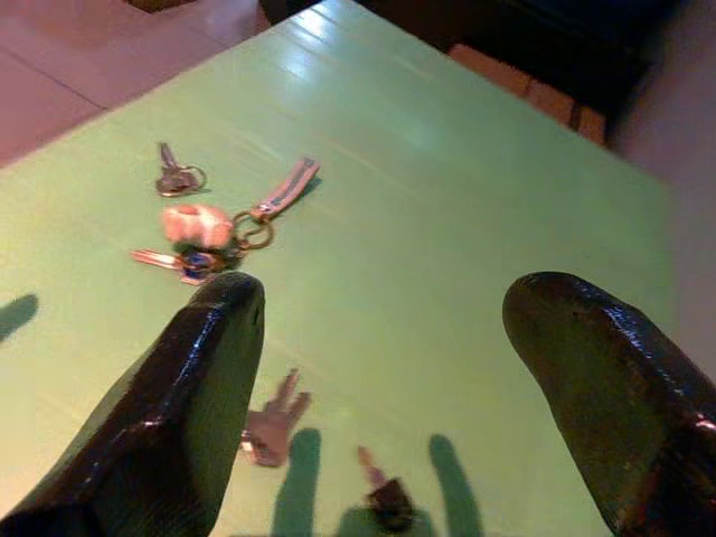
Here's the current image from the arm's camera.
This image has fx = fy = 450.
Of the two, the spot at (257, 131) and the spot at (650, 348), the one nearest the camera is the spot at (650, 348).
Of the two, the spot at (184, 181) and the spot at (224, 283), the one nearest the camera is the spot at (224, 283).
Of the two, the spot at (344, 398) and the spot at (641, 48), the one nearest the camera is the spot at (344, 398).
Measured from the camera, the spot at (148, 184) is 29.7 cm away.
